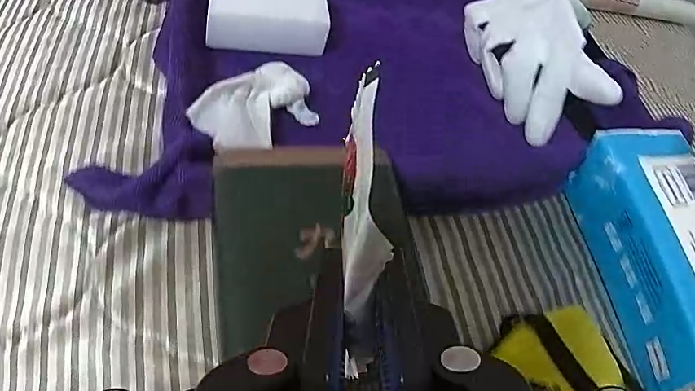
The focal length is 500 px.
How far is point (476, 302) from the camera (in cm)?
25.1
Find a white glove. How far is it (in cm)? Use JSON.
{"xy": [544, 64], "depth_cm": 31.5}
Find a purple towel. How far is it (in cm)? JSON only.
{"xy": [458, 155], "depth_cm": 26.6}
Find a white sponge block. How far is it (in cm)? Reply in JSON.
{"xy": [282, 16], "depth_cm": 31.7}
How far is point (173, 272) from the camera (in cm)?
22.7
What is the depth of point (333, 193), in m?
0.201
